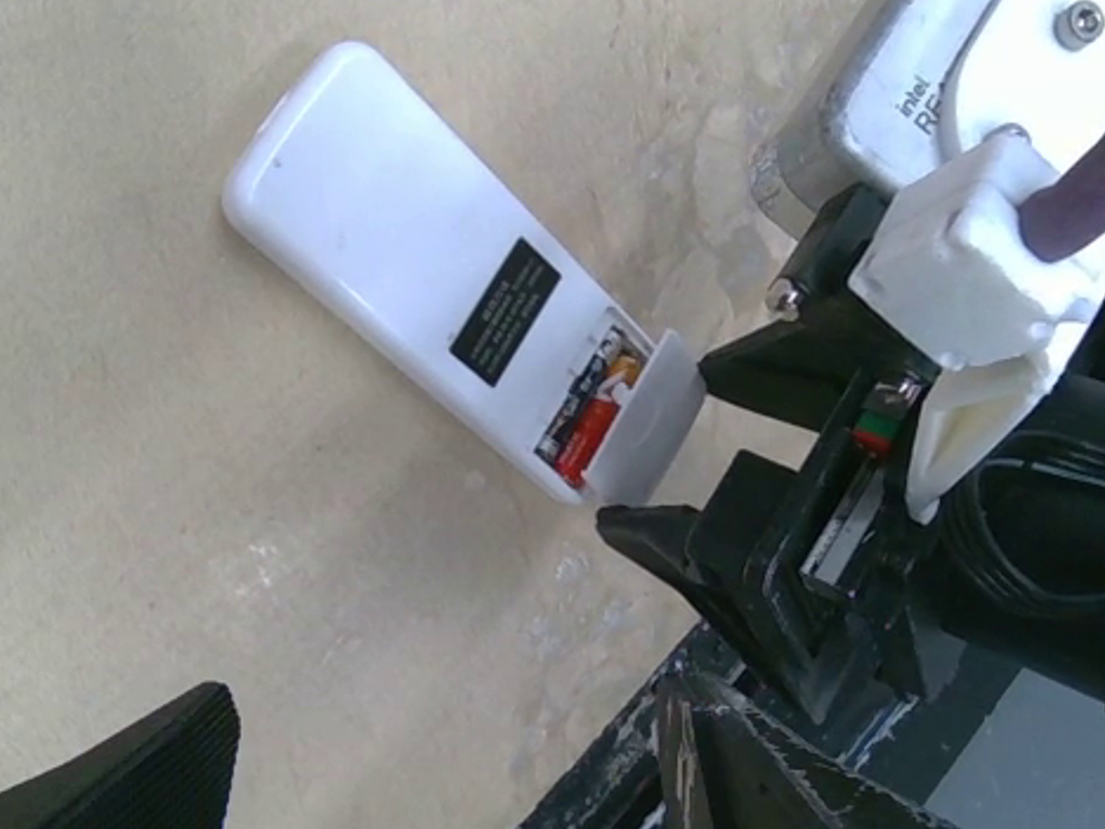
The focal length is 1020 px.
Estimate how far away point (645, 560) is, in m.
0.26
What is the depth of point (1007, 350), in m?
0.13
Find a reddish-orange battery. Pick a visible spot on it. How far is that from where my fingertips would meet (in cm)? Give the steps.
Where the fingertips would meet: pixel (459, 693), depth: about 14.8 cm
Reddish-orange battery: pixel (591, 428), depth: about 28.7 cm
Forward = object depth - fingertip depth = 28.7 - 14.8 = 13.9 cm
Right of the fingertips: about 3.0 cm
Down from the fingertips: about -5.2 cm
Straight-line distance = sqrt(forward^2 + right^2 + down^2) = sqrt(13.9^2 + 3.0^2 + (-5.2)^2) = 15.1 cm
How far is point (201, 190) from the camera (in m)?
0.24
